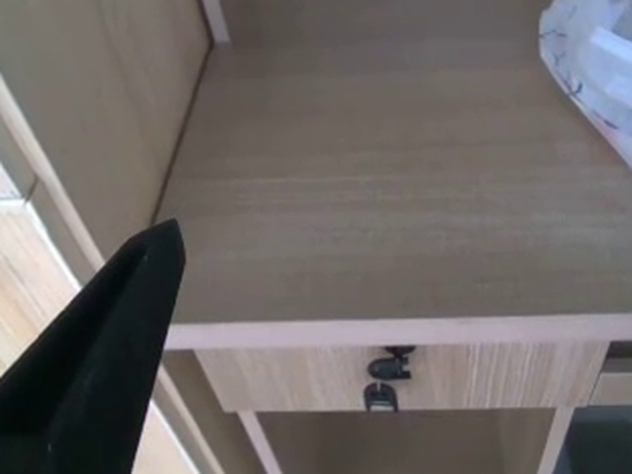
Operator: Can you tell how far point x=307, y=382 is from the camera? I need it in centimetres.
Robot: approximately 49.0 cm
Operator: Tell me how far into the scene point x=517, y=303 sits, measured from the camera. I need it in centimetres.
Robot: approximately 40.4 cm
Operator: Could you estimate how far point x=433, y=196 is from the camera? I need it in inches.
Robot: approximately 18.6 in
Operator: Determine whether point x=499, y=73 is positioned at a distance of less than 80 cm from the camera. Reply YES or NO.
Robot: YES
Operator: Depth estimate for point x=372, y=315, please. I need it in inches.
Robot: approximately 16.2 in
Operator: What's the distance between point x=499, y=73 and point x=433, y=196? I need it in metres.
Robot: approximately 0.154 m
